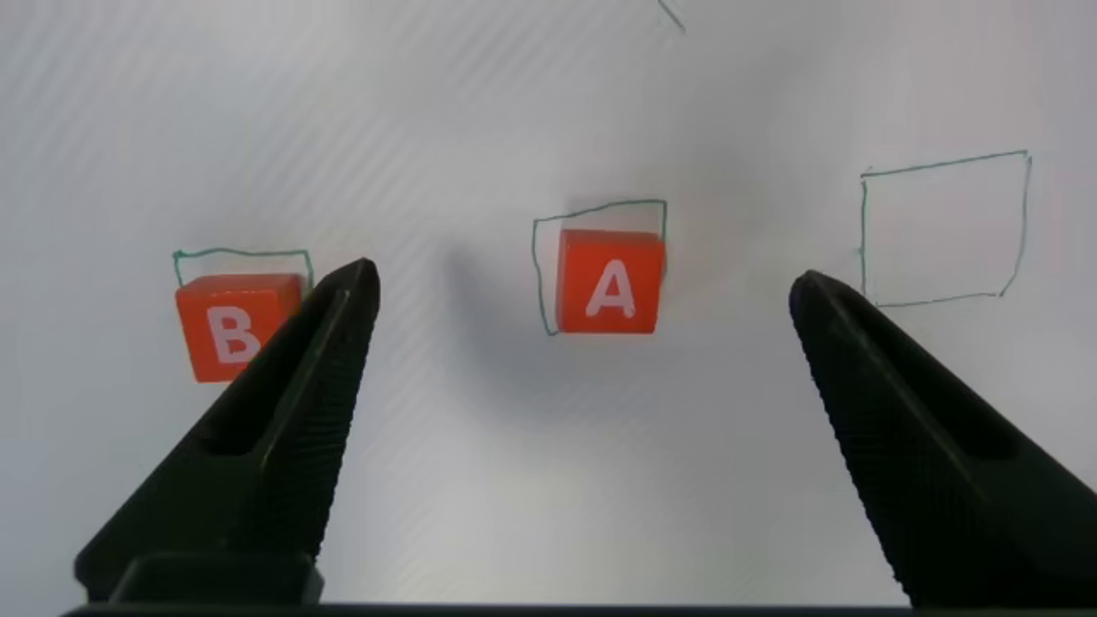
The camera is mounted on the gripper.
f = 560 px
> Give me the width of the block at 611,259, please. A rough figure will do.
Approx. 31 mm
